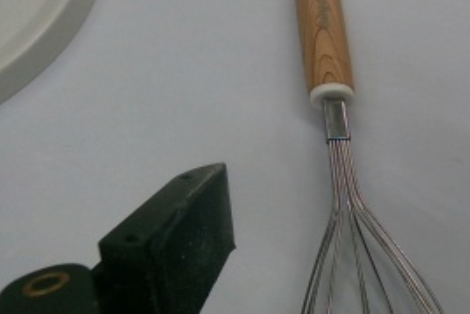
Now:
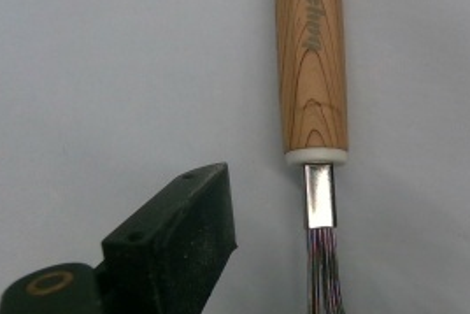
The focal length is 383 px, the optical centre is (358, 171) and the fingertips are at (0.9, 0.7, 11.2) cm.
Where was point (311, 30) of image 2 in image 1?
[322, 18]
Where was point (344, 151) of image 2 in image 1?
[352, 90]
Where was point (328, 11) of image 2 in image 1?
[332, 7]
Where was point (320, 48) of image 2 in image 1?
[328, 26]
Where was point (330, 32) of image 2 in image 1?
[335, 18]
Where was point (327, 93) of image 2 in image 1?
[336, 51]
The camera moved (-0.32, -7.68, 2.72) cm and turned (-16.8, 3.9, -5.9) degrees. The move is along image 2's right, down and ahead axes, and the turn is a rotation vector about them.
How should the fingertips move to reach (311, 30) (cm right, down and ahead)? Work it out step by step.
Match in image 1: (322, 18)
Lens distortion: small
Without the rotation = (322, 18) rotated by (16.8, -3.9, 5.9) degrees = (312, -142)
Disparity in y = -142 - 30 = -172 px
Pixels from centre = -142 - 171 = -313 px
Depth = (focal length * move down - pixels from centre * move ahead) / disparity = (383 * (-7.68) - (-313) * 2.72) / (-172) = (-2941.44 - (-851.36)) / (-172) = -2090.08 / (-172) = 12.2 cm
Right of the camera = (x - centre x) * depth / focal length = (311 - 358) * 12.2 / 383 = -1.5 cm
Down from the camera = (y - centre y) * depth / focal length = (30 - 171) * 12.2 / 383 = -4.5 cm
From the fingertips = (right, down, depth) - fingertips = (-1.5, -4.5, 12.2) - (0.9, 0.7, 11.2) = (-2.4, -5.2, 1.0) cm
If I closed now, would that point be between the fingertips? no
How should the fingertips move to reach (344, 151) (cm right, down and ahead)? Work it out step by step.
Match in image 1: (352, 90)
Lens distortion: small
Without the rotation = (352, 90) rotated by (16.8, -3.9, 5.9) degrees = (339, -41)
Disparity in y = -41 - 151 = -192 px
Pixels from centre = -41 - 171 = -212 px
Depth = (focal length * move down - pixels from centre * move ahead) / disparity = (383 * (-7.68) - (-212) * 2.72) / (-192) = (-2941.44 - (-576.64)) / (-192) = -2364.8 / (-192) = 12.3 cm
Right of the camera = (x - centre x) * depth / focal length = (344 - 358) * 12.3 / 383 = -0.4 cm
Down from the camera = (y - centre y) * depth / focal length = (151 - 171) * 12.3 / 383 = -0.6 cm
From the fingertips = (right, down, depth) - fingertips = (-0.4, -0.6, 12.3) - (0.9, 0.7, 11.2) = (-1.3, -1.3, 1.1) cm
If I closed now, would that point be between the fingertips? maybe
